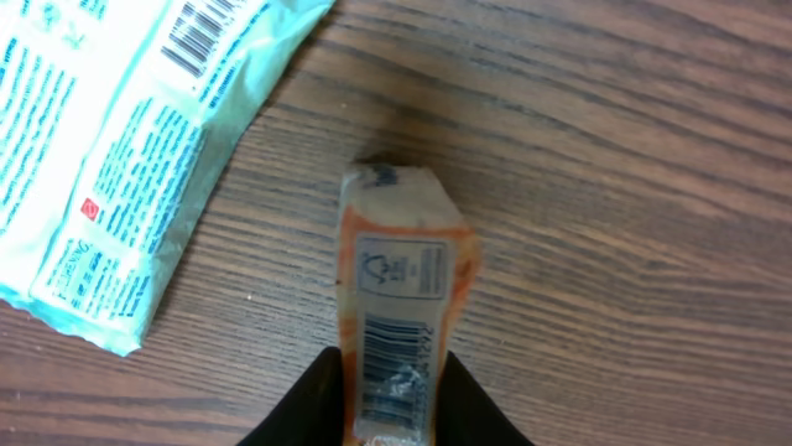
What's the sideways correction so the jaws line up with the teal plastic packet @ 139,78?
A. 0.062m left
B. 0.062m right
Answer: A
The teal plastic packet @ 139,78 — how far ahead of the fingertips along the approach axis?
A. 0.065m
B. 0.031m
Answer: B
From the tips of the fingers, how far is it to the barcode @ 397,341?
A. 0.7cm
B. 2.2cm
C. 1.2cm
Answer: B
